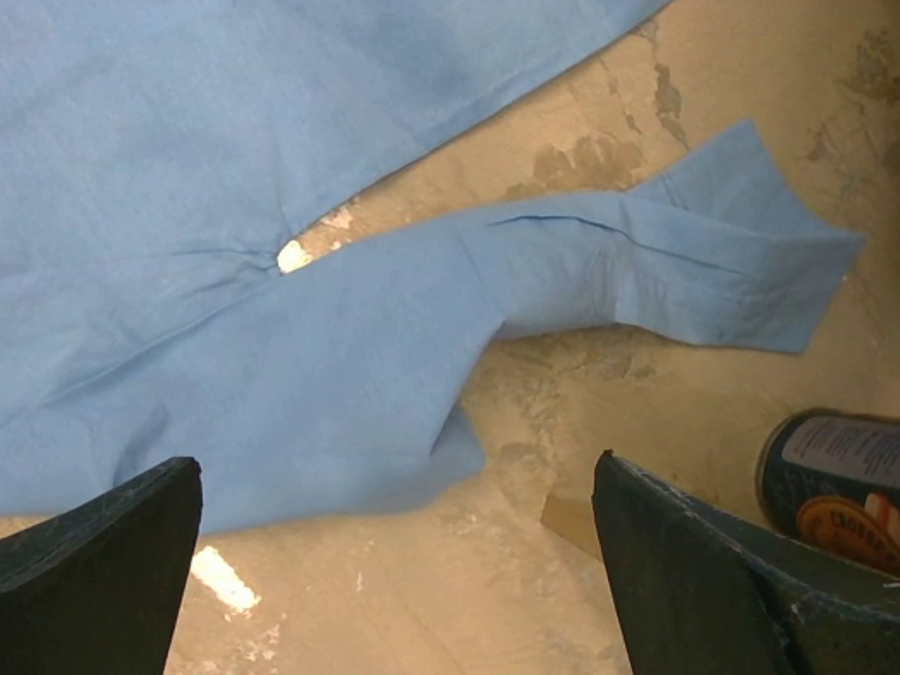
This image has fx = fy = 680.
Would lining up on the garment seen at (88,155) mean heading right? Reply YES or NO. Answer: NO
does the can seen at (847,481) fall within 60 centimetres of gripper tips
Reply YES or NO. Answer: YES
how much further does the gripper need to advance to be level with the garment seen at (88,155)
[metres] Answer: 0.17 metres
